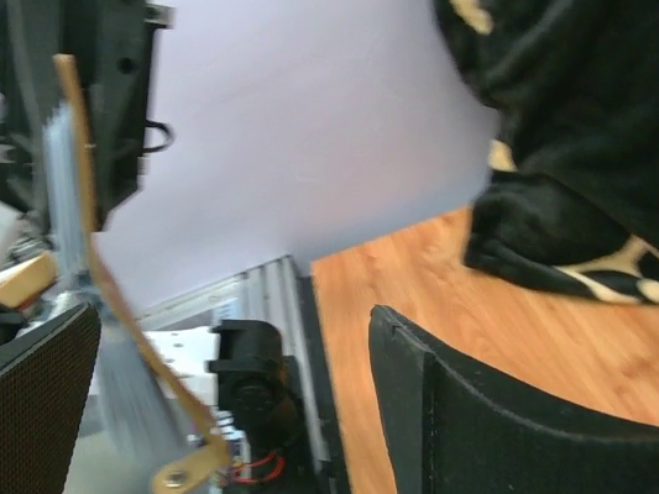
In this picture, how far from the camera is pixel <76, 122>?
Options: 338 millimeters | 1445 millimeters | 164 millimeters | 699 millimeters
164 millimeters
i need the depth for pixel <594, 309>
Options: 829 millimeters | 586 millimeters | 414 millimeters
586 millimeters
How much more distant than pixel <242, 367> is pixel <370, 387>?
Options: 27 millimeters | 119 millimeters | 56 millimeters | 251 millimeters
119 millimeters
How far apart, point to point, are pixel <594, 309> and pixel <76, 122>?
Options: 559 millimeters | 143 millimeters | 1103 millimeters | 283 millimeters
559 millimeters
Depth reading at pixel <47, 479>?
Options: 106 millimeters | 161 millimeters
106 millimeters
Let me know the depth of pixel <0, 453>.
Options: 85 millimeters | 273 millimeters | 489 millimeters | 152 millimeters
85 millimeters
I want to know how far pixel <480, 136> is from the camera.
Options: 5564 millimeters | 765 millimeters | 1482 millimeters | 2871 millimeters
765 millimeters
